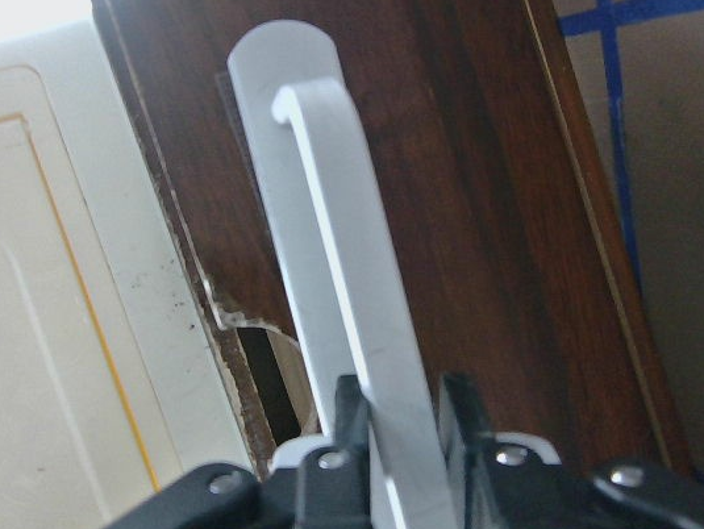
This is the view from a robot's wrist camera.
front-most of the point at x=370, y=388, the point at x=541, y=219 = the point at x=370, y=388
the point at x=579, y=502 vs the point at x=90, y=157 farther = the point at x=90, y=157
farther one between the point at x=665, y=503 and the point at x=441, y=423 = the point at x=441, y=423
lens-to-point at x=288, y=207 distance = 16 centimeters
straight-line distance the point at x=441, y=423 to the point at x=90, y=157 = 19 centimeters
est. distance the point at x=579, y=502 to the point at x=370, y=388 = 5 centimeters
